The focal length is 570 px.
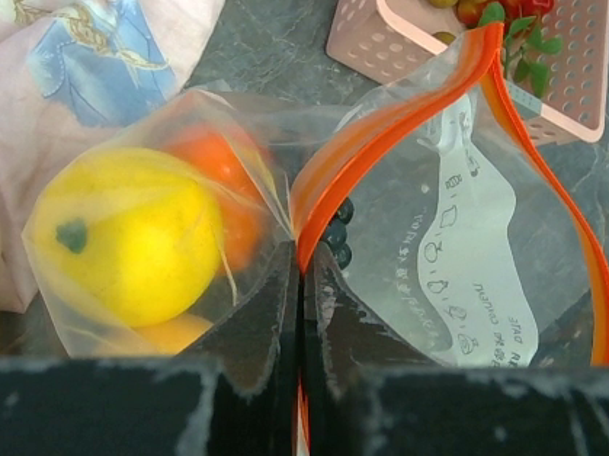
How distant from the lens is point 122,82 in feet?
1.08

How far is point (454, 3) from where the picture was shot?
43.6cm

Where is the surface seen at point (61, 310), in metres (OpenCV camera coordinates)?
(-0.112, 0.037, 0.266)

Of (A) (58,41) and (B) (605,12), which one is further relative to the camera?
(B) (605,12)

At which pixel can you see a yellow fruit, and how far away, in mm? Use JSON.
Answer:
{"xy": [130, 233], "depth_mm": 250}

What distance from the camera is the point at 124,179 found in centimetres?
25.5

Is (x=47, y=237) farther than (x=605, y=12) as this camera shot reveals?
No

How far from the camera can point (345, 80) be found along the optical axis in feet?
1.35

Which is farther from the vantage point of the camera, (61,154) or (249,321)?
(61,154)

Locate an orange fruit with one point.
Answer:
(223, 173)

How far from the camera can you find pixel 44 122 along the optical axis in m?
0.29

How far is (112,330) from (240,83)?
186mm

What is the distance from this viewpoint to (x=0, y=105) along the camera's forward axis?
0.909 feet

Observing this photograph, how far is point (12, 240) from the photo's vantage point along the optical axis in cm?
28.4

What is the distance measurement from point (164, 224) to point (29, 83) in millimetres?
108

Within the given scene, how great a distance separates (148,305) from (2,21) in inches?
6.98

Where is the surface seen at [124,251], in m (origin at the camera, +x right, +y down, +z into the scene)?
(-0.079, 0.010, 0.251)

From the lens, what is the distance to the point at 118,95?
32.7cm

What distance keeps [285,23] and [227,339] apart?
34.8 cm
